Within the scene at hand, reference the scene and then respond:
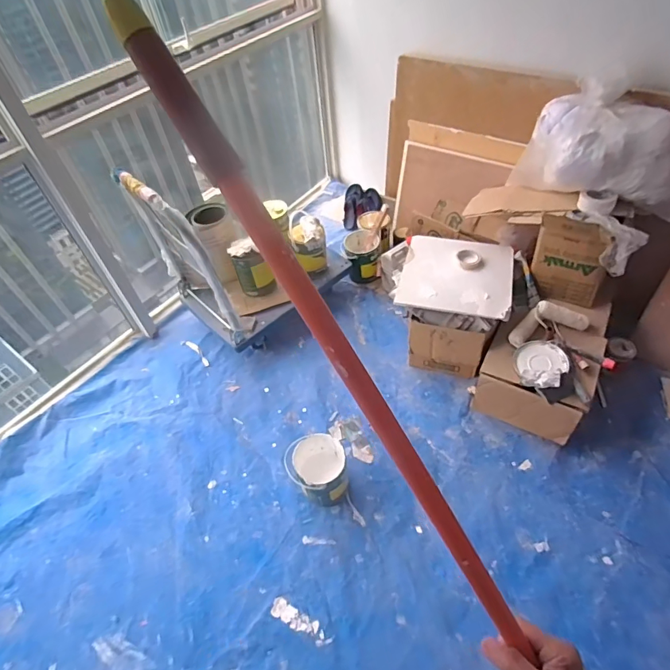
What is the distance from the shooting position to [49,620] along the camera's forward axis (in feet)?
4.514

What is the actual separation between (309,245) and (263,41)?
113.5cm

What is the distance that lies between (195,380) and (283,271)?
172.8 cm

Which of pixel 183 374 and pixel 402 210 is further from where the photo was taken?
pixel 402 210

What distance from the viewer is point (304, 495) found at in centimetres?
152.6

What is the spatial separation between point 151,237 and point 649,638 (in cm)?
212.2

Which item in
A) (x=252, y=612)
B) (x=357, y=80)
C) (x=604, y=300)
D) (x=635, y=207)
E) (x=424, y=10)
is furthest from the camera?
(x=357, y=80)

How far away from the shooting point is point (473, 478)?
1533mm

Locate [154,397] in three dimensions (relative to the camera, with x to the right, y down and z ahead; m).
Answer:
(-0.792, 0.275, 1.909)

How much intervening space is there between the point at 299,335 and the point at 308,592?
1.035 meters

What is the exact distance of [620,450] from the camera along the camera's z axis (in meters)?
1.555

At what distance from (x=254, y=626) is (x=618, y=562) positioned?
1.123m

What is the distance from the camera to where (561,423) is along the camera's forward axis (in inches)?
59.19

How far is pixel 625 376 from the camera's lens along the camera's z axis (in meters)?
1.703

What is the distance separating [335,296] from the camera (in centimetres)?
215.1

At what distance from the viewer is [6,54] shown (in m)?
1.228

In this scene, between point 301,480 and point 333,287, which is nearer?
point 301,480

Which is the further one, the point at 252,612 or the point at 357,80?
the point at 357,80

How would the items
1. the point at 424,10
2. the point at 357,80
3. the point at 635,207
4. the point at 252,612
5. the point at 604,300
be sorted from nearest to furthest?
the point at 252,612, the point at 635,207, the point at 604,300, the point at 424,10, the point at 357,80

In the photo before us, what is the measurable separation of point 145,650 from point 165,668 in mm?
85

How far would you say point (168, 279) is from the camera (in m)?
1.973

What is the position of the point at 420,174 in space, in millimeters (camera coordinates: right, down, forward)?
(417, -782, 2120)

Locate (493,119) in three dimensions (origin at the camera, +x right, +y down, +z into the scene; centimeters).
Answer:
(66.2, -90.2, 182.6)
